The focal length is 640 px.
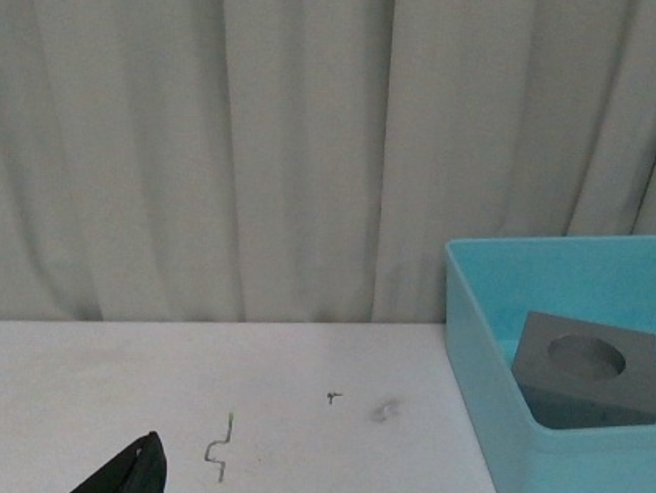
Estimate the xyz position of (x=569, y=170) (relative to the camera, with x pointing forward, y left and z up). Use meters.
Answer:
(0.526, -0.200, 0.062)

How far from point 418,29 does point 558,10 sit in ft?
0.350

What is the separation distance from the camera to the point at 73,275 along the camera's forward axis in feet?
1.910

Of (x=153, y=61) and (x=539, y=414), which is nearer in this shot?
(x=539, y=414)

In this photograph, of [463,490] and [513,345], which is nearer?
[463,490]

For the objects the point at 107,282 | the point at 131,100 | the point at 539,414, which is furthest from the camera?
the point at 107,282

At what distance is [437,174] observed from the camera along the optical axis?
51.1cm

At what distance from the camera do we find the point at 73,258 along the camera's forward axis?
22.48 inches

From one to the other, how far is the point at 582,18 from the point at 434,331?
284 millimetres

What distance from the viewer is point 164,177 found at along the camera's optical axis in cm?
52.1

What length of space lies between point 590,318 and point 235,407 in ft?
1.059

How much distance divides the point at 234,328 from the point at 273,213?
0.419 feet

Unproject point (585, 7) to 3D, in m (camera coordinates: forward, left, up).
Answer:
(0.465, -0.185, 0.171)

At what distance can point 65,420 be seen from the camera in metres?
0.485

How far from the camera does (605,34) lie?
0.473 m

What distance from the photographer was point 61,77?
1.553 feet

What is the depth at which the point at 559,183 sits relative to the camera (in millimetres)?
531

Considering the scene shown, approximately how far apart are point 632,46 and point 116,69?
373 millimetres

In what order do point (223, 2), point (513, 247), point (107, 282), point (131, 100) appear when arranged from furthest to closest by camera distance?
point (107, 282) → point (513, 247) → point (131, 100) → point (223, 2)

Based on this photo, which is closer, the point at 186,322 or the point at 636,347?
the point at 636,347

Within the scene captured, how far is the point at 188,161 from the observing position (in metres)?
0.515

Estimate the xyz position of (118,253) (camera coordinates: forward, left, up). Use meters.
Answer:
(0.553, 0.180, -0.007)

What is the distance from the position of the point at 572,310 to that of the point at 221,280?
0.317 m
